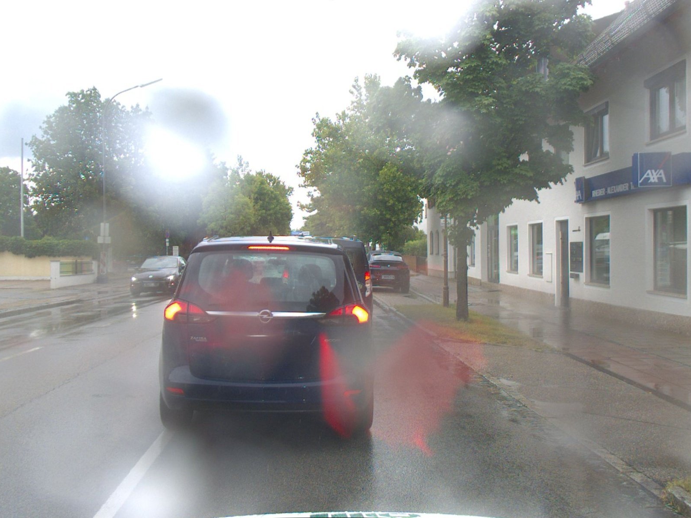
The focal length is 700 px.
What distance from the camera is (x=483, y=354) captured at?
35.7 feet

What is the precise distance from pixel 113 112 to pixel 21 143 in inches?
263

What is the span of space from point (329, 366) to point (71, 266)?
33.1m

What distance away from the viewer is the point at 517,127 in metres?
15.1

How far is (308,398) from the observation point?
5.21 metres

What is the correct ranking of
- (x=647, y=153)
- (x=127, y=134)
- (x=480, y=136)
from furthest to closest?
(x=127, y=134) > (x=480, y=136) > (x=647, y=153)

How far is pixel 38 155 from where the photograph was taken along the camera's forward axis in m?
40.6

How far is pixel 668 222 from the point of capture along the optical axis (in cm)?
1444

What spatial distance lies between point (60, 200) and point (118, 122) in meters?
5.99

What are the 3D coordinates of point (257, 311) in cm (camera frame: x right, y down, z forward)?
(-67, 38, 525)

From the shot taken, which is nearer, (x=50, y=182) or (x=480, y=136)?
(x=480, y=136)

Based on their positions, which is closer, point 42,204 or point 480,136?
point 480,136

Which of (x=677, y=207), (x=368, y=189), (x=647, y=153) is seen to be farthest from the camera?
(x=368, y=189)

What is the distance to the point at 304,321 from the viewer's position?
17.4 ft

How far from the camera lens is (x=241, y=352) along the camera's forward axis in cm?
522

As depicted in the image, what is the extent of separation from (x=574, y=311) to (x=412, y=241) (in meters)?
42.9

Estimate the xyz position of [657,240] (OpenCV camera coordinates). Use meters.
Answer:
(6.36, -0.37, 14.36)

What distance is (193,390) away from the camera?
5257 millimetres

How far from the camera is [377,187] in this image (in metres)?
39.0

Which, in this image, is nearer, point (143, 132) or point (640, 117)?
point (640, 117)

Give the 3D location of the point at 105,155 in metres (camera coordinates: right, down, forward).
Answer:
(-14.43, -5.95, 41.59)

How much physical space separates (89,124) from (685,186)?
36325mm

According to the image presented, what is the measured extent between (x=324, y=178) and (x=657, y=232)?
27.2 meters
